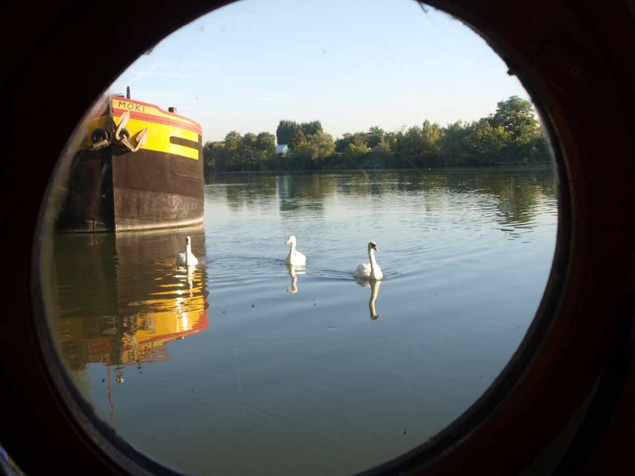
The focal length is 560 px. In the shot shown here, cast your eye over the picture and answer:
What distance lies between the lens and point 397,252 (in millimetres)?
8241

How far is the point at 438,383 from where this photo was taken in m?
3.92

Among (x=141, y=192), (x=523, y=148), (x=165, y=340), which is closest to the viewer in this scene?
(x=523, y=148)

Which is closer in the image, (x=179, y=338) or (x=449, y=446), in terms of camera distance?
(x=449, y=446)

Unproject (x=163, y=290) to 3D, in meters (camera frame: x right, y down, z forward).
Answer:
(-1.73, 0.58, 6.33)

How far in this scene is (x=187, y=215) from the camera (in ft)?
30.7

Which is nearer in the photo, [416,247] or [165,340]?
[165,340]

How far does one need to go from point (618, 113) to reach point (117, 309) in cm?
553

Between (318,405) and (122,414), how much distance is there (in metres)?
1.16

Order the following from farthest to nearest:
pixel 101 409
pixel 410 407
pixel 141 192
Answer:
pixel 141 192, pixel 410 407, pixel 101 409

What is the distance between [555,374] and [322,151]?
4.53ft

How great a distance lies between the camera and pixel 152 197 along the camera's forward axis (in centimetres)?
839

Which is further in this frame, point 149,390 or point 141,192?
point 141,192

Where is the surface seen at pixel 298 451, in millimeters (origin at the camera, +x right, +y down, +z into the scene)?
(-98, 1068, 2889)

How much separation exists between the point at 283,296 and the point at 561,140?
566cm

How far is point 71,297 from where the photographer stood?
606 cm

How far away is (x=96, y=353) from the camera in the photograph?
438cm

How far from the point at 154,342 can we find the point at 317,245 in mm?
4186

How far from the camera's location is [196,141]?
8173 millimetres

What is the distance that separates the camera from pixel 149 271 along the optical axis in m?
7.17

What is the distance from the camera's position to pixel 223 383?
12.9 feet

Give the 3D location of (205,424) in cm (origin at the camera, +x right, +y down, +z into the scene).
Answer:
(-64, 105, 324)

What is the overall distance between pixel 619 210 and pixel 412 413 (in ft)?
9.43
